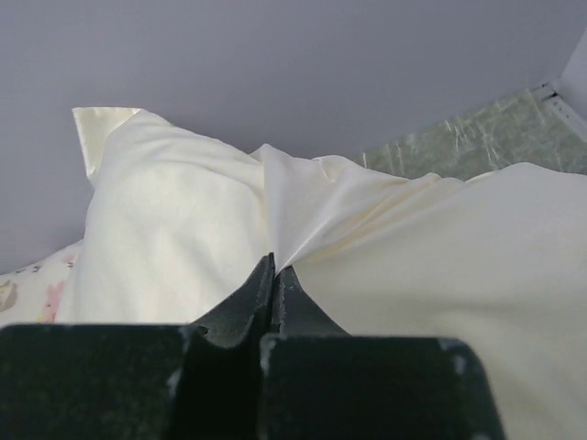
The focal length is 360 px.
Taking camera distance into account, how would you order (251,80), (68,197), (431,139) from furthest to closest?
(431,139)
(68,197)
(251,80)

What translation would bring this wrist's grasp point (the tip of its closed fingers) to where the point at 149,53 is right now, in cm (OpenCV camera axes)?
(-15.4, -20.6, 24.7)

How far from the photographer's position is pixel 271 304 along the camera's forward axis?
0.10 m

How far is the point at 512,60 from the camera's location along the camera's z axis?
583 millimetres

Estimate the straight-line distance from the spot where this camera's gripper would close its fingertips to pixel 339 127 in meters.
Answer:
0.48

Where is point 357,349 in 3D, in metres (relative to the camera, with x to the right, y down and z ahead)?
(0.006, 0.012, 0.033)

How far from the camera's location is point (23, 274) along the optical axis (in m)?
0.55

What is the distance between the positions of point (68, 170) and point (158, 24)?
24.3 cm

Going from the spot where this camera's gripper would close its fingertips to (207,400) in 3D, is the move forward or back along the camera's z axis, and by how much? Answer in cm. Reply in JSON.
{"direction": "back", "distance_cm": 10.4}

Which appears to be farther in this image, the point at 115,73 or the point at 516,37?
the point at 516,37

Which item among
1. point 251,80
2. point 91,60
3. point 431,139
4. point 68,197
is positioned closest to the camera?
point 91,60

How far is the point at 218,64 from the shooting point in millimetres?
433

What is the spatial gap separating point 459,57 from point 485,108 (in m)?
0.15

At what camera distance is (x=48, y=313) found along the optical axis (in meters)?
0.51

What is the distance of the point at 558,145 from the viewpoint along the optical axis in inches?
23.01

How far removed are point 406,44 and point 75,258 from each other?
572mm

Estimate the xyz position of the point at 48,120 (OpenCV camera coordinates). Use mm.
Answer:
(-291, -121, 423)

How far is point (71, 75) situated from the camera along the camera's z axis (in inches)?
15.34

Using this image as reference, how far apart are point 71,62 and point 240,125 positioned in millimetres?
216

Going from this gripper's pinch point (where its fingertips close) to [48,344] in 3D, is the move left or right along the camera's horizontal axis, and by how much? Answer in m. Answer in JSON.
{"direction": "left", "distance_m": 0.017}

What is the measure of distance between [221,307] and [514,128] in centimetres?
68.4

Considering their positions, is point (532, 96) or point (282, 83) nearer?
point (282, 83)

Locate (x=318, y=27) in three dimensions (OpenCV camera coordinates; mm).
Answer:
(32, -237, 433)

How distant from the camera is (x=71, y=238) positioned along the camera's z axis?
595 millimetres

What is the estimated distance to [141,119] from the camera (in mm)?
384

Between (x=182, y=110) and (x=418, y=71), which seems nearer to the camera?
(x=182, y=110)

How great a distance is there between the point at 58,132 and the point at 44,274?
0.23 meters
